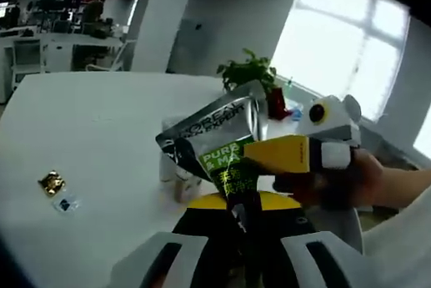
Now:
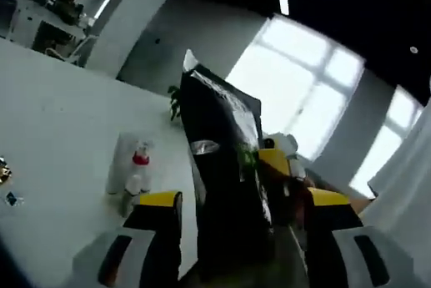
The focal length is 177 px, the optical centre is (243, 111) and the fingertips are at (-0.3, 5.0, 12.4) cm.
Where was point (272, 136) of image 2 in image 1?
[322, 101]
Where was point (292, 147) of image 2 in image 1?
[346, 112]
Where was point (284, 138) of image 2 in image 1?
[337, 103]
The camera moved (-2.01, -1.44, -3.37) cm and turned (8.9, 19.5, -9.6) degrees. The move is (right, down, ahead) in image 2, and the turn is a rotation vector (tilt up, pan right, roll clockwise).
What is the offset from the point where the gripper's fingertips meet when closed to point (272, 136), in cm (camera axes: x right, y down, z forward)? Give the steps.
Match in image 1: (322, 101)
Lens distortion: too large to triangulate
Estimated depth ≈ 27.5 cm
Right of the camera = (x - centre x) * depth / focal length = (272 - 243) * 27.5 / 177 = 4.5 cm
Down from the camera = (y - centre y) * depth / focal length = (136 - 111) * 27.5 / 177 = 3.9 cm
Offset = (right, down, depth) - fingertips = (4.5, 3.9, 27.5) - (-0.3, 5.0, 12.4) = (4.8, -1.1, 15.1) cm
Is that point where the fingertips would close? no
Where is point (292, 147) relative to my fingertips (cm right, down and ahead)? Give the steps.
Match in image 1: (346, 112)
Lens distortion: too large to triangulate
Estimated depth ≈ 26.2 cm
Right of the camera ≈ 7.5 cm
Down from the camera ≈ 5.6 cm
Offset = (right, down, depth) - fingertips = (7.5, 5.6, 26.2) - (-0.3, 5.0, 12.4) = (7.8, 0.6, 13.8) cm
Is that point where the fingertips would close? no
